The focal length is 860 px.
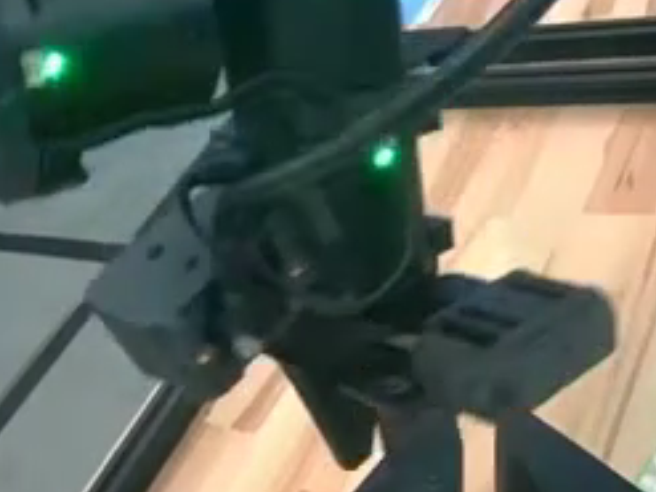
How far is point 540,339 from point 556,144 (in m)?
0.378

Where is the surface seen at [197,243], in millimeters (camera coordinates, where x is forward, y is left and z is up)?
(245, 36, 0)

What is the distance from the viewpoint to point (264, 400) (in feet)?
1.657

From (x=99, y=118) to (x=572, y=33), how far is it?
0.504 meters

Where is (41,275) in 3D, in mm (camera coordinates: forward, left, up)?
(2450, 785, -85)

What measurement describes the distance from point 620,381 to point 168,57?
0.947 ft

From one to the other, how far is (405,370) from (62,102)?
0.391 feet

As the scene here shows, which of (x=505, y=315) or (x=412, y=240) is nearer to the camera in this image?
(x=505, y=315)

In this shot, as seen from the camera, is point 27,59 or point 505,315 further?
point 505,315

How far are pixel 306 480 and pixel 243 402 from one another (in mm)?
79

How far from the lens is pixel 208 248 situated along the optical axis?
0.240 m

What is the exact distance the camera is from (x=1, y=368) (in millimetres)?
2200

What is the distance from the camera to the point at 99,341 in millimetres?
2112

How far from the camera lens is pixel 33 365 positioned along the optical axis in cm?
215.8

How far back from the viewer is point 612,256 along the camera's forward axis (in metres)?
0.477

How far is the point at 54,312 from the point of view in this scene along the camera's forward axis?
229.1 cm

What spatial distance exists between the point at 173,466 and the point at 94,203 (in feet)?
7.348

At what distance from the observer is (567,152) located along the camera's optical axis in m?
0.561

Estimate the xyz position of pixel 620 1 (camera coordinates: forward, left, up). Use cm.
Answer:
(67.0, -23.1, 19.2)

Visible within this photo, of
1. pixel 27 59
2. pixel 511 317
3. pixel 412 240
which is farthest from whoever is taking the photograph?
pixel 412 240

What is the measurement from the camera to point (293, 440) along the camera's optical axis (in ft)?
1.553

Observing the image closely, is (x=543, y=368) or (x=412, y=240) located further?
(x=412, y=240)

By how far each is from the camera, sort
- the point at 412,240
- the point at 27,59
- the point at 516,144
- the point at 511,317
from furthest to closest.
the point at 516,144 > the point at 412,240 > the point at 511,317 > the point at 27,59
